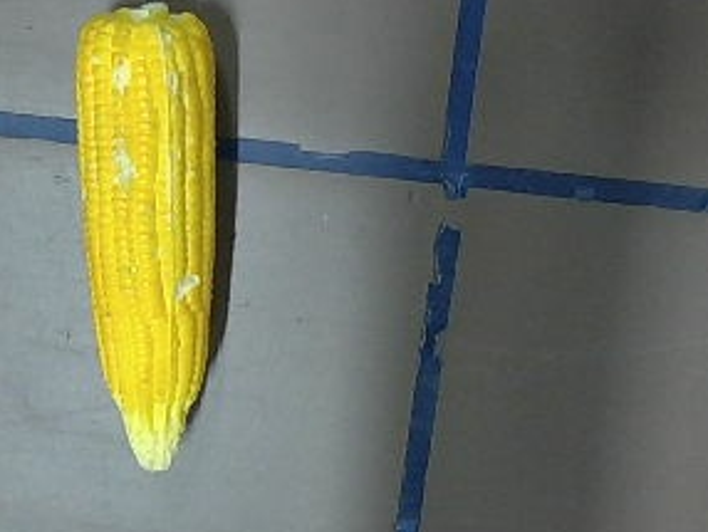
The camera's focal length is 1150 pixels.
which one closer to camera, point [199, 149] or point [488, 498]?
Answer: point [199, 149]
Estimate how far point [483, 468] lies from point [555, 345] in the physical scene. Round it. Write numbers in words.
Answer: six centimetres
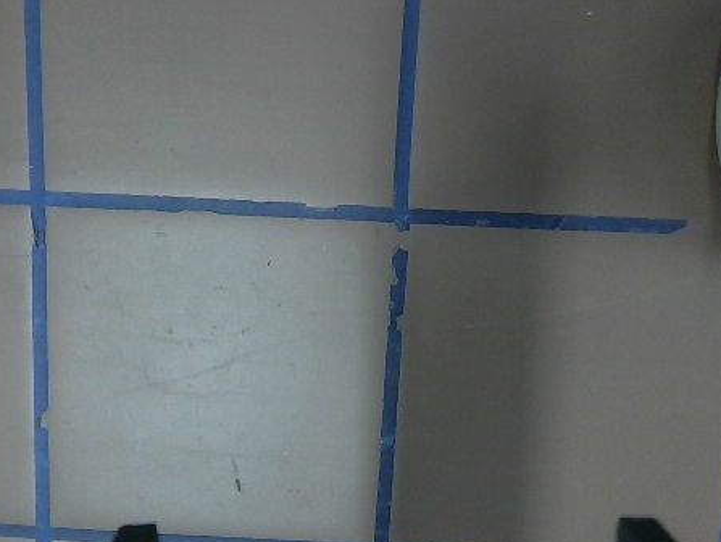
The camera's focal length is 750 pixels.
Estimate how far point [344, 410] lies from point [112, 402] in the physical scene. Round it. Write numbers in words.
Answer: sixteen centimetres
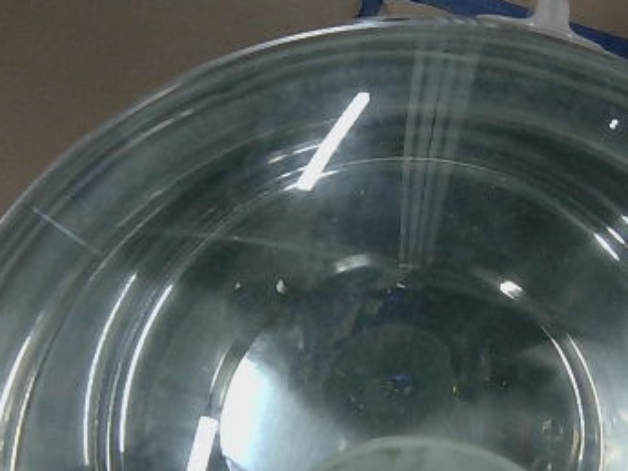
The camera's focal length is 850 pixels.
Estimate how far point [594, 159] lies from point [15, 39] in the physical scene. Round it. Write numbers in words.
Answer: twenty-three centimetres
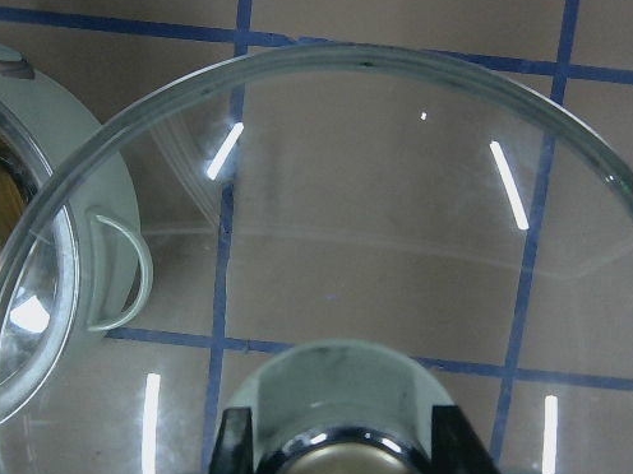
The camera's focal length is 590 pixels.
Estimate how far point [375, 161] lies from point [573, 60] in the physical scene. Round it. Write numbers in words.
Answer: sixteen centimetres
